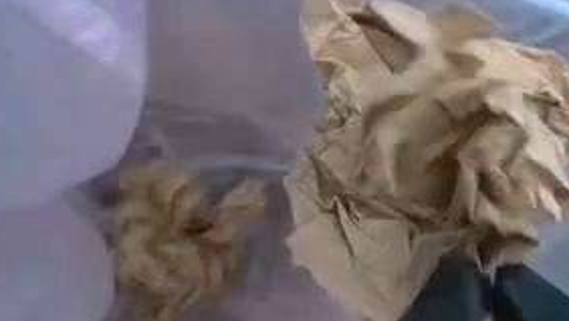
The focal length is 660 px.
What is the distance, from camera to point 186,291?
1.030ft

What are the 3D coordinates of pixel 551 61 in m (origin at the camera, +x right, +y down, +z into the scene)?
(0.050, -0.019, 0.116)

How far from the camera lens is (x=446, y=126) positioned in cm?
11.3

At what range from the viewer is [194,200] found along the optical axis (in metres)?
0.312

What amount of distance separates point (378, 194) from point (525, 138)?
2.9 centimetres

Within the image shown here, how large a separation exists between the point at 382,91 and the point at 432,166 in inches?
0.64

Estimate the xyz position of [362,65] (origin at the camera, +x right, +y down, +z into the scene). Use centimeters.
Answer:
(1.5, -1.7, 12.0)

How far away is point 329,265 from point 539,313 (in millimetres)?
61

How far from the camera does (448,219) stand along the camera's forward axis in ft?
0.372

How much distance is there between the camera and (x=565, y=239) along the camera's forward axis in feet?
0.700

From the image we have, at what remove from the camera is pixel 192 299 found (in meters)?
0.316

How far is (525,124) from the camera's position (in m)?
0.108

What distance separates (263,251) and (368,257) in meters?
0.201

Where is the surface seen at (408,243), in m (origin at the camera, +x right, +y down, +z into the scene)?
(0.023, 0.015, 0.118)

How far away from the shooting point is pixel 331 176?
128mm

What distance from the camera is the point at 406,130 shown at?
0.115 meters
